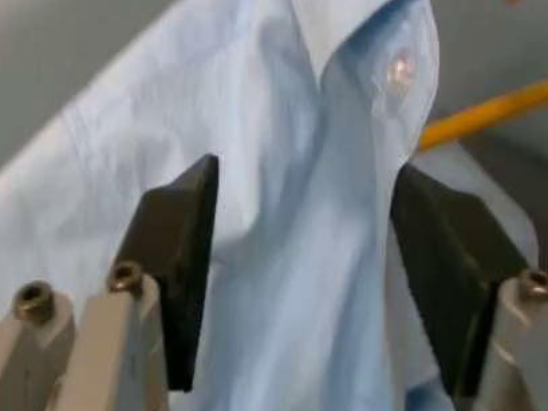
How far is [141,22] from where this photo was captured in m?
0.401

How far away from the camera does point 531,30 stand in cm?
48.6

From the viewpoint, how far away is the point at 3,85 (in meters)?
0.347

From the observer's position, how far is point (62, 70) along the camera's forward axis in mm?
370

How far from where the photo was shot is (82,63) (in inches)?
14.91

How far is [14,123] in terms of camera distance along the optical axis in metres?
0.361

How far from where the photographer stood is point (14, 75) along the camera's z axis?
0.349 metres
